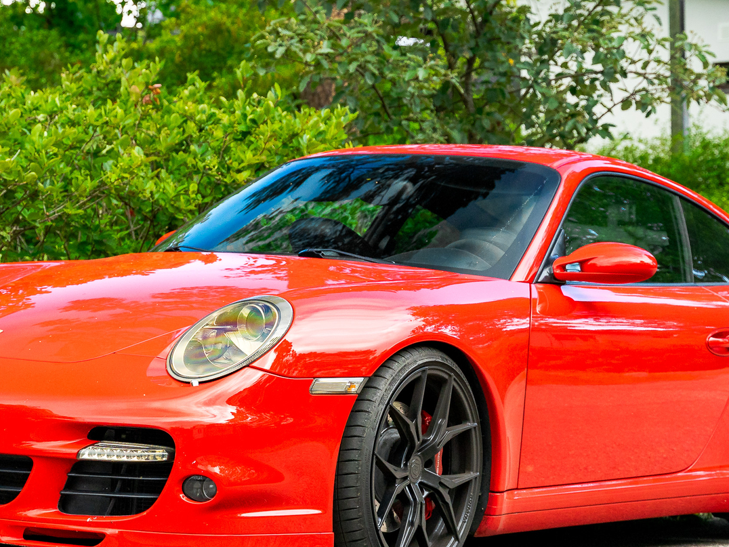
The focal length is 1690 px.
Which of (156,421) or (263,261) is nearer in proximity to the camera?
(156,421)

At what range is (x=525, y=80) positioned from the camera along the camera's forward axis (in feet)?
34.0

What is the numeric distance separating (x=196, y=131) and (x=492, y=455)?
296 cm

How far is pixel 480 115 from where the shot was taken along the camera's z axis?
10521mm

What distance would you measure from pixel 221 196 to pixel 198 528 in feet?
11.2

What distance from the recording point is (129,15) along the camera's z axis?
142ft

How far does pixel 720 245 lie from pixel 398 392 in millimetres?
2446

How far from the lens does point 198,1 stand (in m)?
40.0

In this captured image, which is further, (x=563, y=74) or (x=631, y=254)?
(x=563, y=74)

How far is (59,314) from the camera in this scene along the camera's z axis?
5.14 meters

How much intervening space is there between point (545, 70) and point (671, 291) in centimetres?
418

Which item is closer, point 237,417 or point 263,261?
point 237,417

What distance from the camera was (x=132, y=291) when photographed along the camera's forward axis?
530 centimetres

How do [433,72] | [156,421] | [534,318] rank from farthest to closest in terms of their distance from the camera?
[433,72], [534,318], [156,421]

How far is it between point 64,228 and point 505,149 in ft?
6.49

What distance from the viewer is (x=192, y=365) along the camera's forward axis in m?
4.78

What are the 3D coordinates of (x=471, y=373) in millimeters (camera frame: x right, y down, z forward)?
(336, 314, 5362)

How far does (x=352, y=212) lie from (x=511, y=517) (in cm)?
129

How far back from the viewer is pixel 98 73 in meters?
8.16

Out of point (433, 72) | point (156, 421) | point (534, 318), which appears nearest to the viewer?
point (156, 421)

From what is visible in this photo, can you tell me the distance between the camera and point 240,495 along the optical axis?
4.66m

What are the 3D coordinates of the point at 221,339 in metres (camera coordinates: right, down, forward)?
(-0.41, 0.19, 4.87)

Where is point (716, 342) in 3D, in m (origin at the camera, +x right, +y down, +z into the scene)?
(1.31, 0.26, 6.45)
